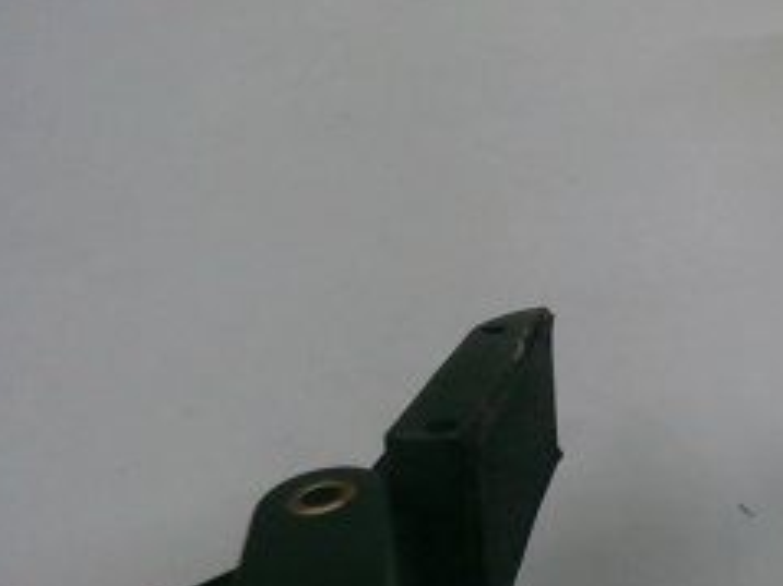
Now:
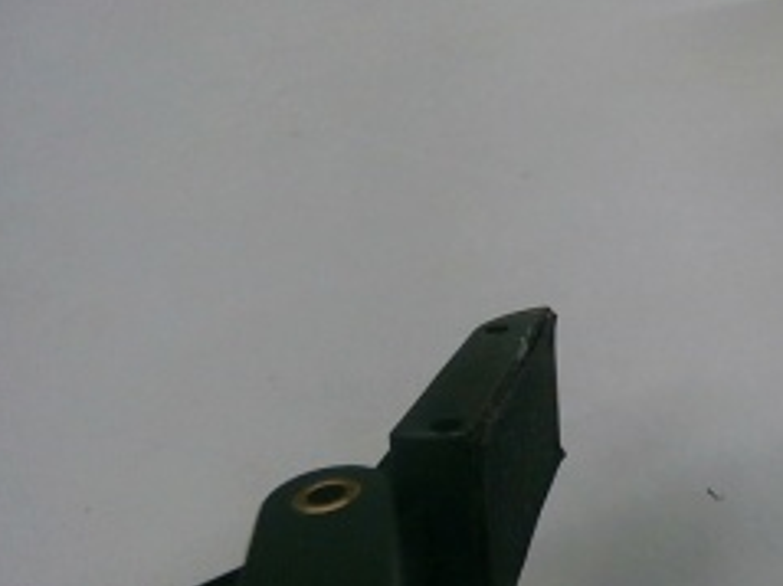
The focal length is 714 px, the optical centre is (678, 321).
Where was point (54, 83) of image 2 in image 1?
[98, 40]
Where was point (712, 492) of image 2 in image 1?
[737, 510]
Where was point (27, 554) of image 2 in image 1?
[39, 509]
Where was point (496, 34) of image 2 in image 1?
[544, 38]
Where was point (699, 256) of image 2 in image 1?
[734, 275]
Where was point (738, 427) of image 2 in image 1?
[766, 447]
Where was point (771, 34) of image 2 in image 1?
out of view
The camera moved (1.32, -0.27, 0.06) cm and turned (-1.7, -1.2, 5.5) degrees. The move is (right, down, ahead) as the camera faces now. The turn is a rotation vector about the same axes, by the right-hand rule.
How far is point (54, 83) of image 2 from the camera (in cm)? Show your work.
Same point in image 1: (98, 40)
Lens distortion: small
Corrected for the turn = (98, 40) rotated by (1.7, 1.2, -5.5) degrees = (91, 76)
Shift in x = 91 − 54 = 37 px
Pixels from centre = 91 − 678 = -587 px
Depth = (focal length × move right − pixels from centre × move ahead) / shift = (714 × 1.32 − (-587) × 0.06) / 37 = (942.48 − (-35.22)) / 37 = 977.7 / 37 = 26.4 cm
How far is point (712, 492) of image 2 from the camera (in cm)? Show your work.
Same point in image 1: (737, 510)
Lens distortion: small
Corrected for the turn = (737, 510) rotated by (1.7, 1.2, -5.5) degrees = (768, 481)
Shift in x = 768 − 712 = 56 px
Pixels from centre = 768 − 678 = 90 px
Depth = (focal length × move right − pixels from centre × move ahead) / shift = (714 × 1.32 − 90 × 0.06) / 56 = (942.48 − 5.4) / 56 = 937.08 / 56 = 16.7 cm
